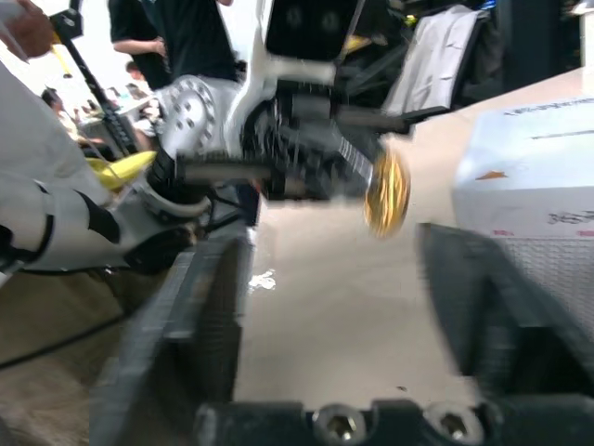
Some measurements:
[INFO] camera range gap the surface at (73,203) over the surface at (570,106): 5.1 cm.
[INFO] Euclidean distance the surface at (579,174) to the surface at (295,175): 14.3 cm.
[INFO] depth order the surface at (159,254) vs the surface at (269,147) - farther: The surface at (159,254).
[INFO] depth at the surface at (190,269): 7.4 cm.
[INFO] the surface at (295,175) camera range: 15.8 cm.
[INFO] the surface at (579,174) z distance from camera: 18.0 cm.
[INFO] estimated 3D distance, the surface at (570,106) to the surface at (73,203): 37.1 cm.
